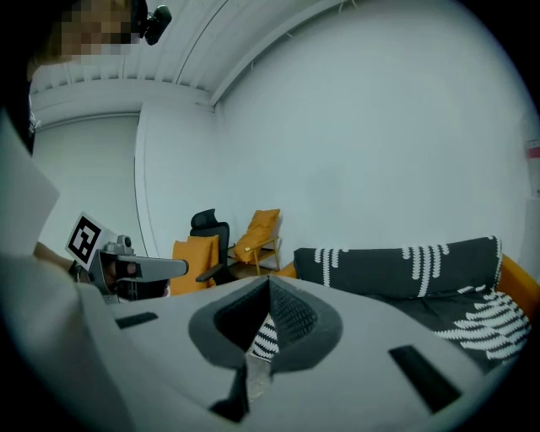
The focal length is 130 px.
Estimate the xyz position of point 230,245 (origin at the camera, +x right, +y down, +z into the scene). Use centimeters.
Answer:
(-44.0, 36.8, 140.0)

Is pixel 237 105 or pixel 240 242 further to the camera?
pixel 237 105

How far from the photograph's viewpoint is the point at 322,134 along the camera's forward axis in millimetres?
746

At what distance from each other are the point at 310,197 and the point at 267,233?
42.1cm

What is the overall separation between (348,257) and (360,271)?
117mm

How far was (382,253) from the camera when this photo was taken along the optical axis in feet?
1.928

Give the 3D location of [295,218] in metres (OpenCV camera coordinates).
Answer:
(0.211, 0.041, 1.003)

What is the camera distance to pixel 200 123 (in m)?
1.292

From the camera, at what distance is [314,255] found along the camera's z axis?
0.884m

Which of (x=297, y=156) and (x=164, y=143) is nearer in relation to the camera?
(x=297, y=156)

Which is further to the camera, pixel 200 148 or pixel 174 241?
pixel 200 148

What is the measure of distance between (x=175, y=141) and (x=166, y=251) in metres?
1.147

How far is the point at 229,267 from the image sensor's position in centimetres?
135.0

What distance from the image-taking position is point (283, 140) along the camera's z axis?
951mm

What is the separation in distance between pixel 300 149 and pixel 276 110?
464mm

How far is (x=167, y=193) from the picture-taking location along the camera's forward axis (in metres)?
1.037

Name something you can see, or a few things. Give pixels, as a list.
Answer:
- blanket (406, 265)

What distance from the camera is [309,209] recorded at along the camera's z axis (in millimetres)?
915
